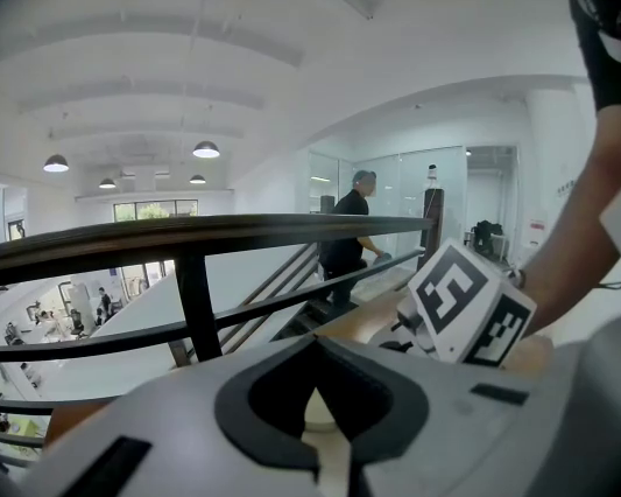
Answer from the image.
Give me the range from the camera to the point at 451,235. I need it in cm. Around 270.5cm
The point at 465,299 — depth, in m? Around 0.091m
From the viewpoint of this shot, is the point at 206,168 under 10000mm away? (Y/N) Y
